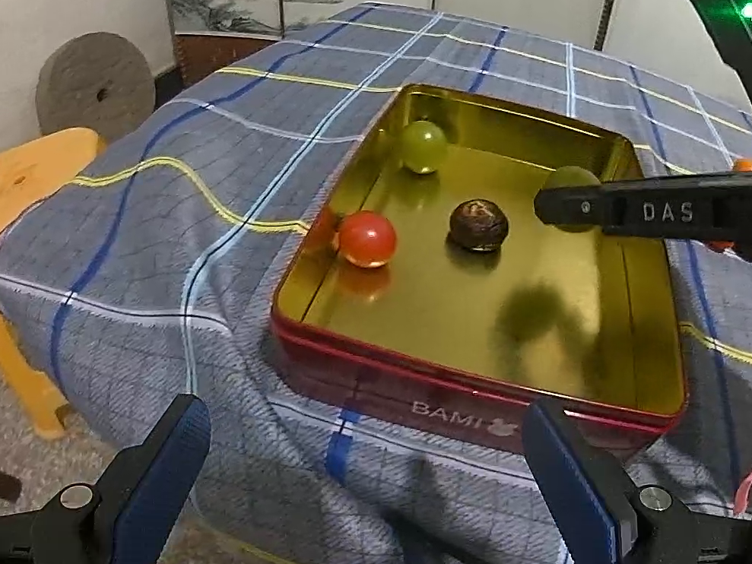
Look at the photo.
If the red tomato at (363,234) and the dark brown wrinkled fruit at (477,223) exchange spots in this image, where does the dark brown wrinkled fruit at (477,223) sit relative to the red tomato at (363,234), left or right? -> left
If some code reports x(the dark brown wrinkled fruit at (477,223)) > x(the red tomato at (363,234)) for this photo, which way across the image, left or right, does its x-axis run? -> right
